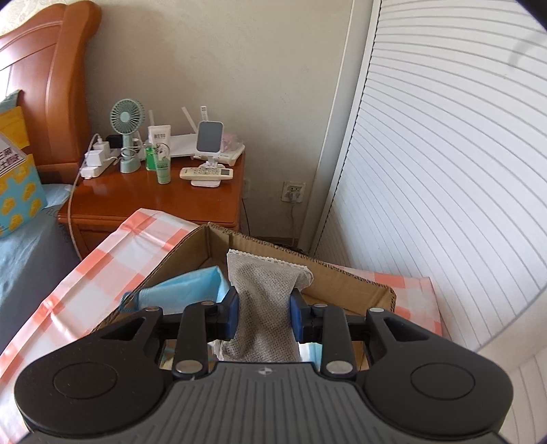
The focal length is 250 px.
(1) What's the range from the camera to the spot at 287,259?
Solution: approximately 30.6 centimeters
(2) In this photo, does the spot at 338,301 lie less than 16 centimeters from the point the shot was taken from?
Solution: nope
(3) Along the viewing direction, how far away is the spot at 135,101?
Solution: approximately 55.9 centimeters
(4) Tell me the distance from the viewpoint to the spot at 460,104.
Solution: approximately 28.9 centimeters
